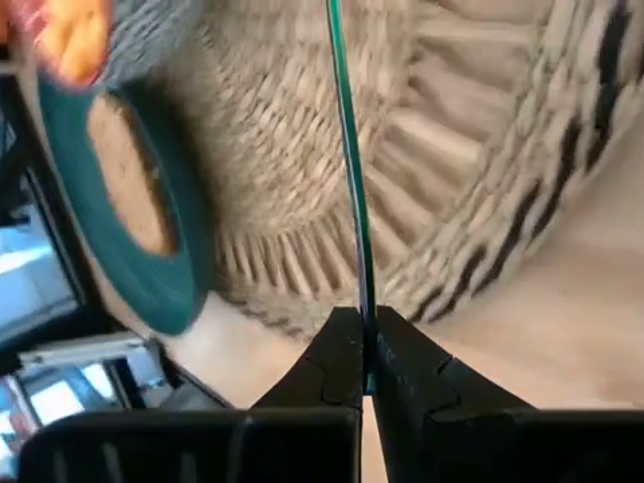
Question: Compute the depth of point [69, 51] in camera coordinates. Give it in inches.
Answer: 6.7 inches

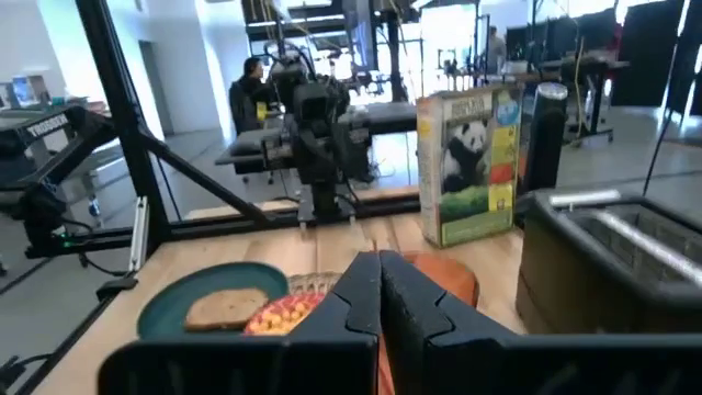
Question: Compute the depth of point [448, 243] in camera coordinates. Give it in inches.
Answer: 24.6 inches

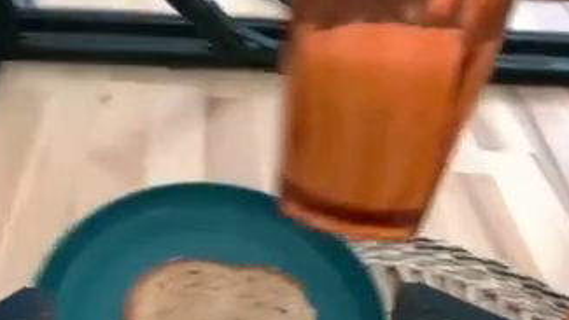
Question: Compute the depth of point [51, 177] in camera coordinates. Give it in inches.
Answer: 16.2 inches

